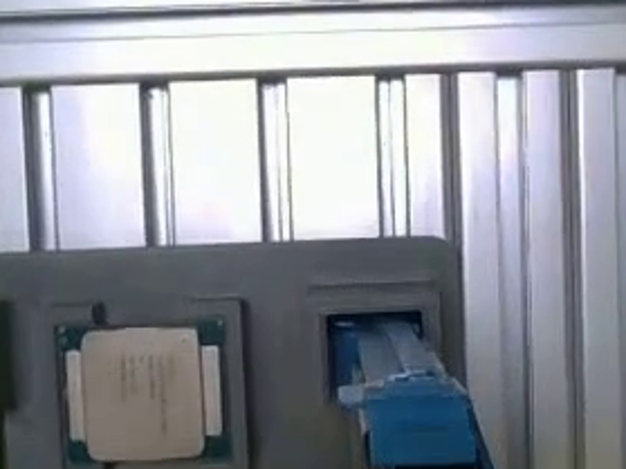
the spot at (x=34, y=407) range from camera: 30 centimetres
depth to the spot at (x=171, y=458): 29 centimetres
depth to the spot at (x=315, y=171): 30 centimetres
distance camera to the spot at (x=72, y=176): 30 centimetres
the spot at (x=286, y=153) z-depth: 30 centimetres
